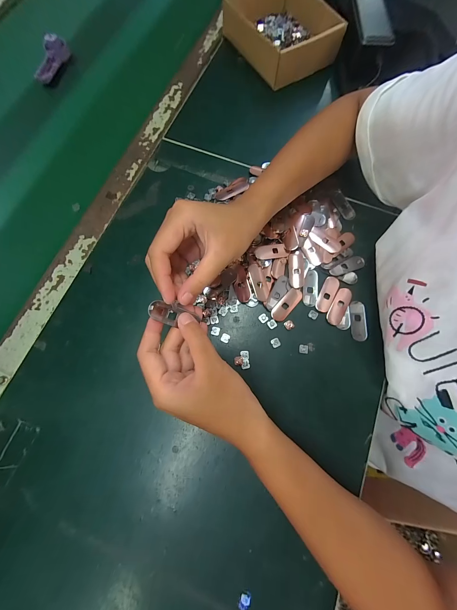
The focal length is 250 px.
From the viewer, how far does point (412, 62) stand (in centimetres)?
42.7

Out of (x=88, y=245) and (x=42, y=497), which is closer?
(x=42, y=497)

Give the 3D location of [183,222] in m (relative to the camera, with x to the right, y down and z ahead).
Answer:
(-0.037, -0.067, 0.199)

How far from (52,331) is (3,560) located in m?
0.225

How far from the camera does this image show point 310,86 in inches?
17.01

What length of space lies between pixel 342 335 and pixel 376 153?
0.695 feet

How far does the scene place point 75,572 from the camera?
0.235 meters

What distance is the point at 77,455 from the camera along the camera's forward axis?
0.264 m

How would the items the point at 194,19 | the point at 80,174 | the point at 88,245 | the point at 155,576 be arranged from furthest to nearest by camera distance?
the point at 194,19
the point at 80,174
the point at 88,245
the point at 155,576

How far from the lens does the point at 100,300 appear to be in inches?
12.25

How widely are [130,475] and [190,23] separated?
136.0 centimetres

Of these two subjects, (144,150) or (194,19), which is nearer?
(144,150)

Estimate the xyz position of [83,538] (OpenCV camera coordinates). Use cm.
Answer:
(-14.1, 22.8, 24.2)

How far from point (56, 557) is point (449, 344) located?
1.364 ft

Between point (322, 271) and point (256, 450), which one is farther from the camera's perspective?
point (322, 271)

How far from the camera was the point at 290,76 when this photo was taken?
409 mm

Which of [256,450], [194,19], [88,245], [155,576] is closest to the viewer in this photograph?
[256,450]

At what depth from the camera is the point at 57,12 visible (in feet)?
1.820

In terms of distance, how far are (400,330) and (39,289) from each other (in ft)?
1.394

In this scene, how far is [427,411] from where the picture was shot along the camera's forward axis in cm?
23.4

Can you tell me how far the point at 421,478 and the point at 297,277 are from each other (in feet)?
0.884

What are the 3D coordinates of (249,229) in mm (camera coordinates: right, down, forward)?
(20, -72, 236)

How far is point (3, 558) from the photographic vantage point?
240 mm
